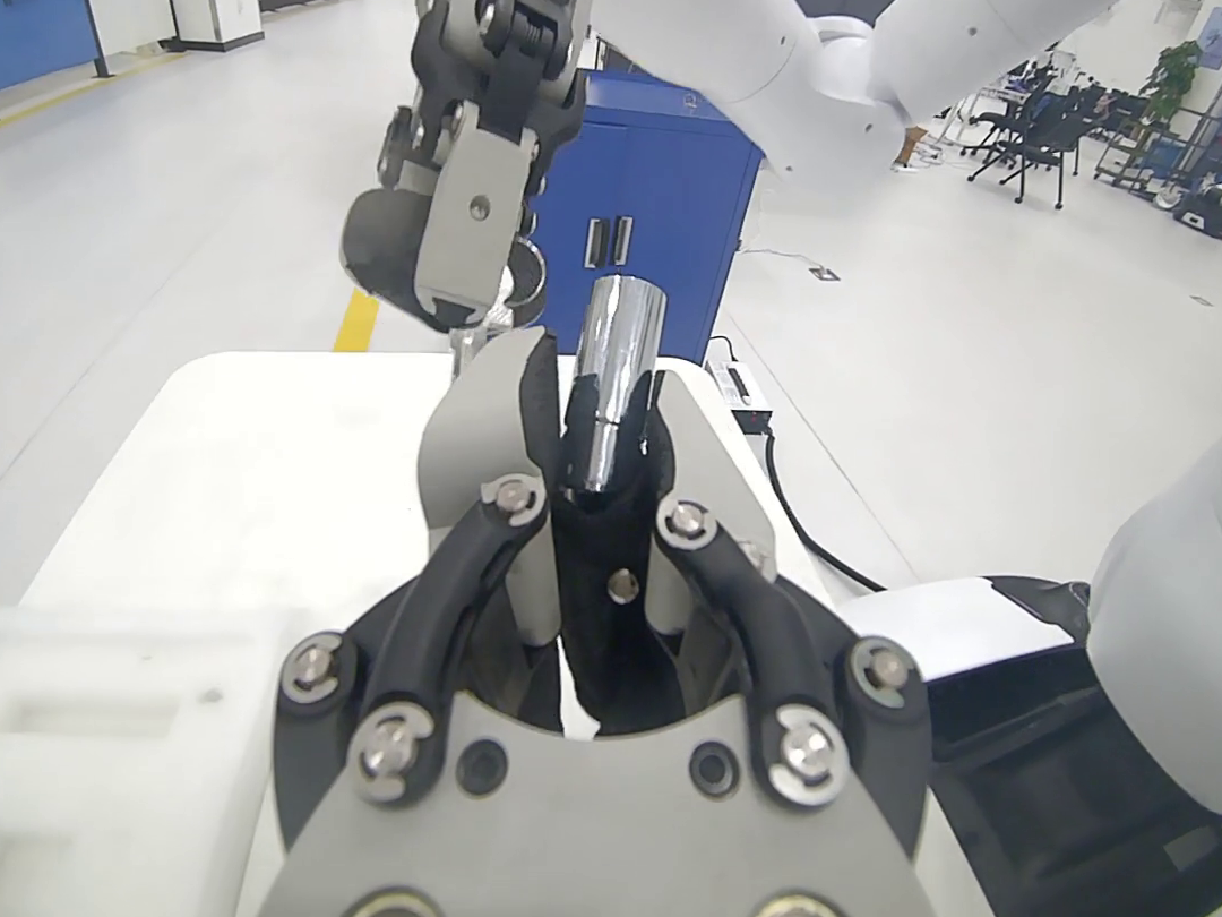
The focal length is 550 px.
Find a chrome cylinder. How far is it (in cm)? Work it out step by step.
Position in the image: (619, 341)
Opposite edges: (593, 498), (629, 277)
Span in pixels = √((629 − 593)² + (498 − 277)²) = 224 px
True span ≈ 5.0 cm
Distance from the camera = focal length × true span / span in pixels = 550 × 5.0 / 224 = 12.3 cm
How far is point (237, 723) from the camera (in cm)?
28.4
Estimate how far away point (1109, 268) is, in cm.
339.4
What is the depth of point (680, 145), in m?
1.093
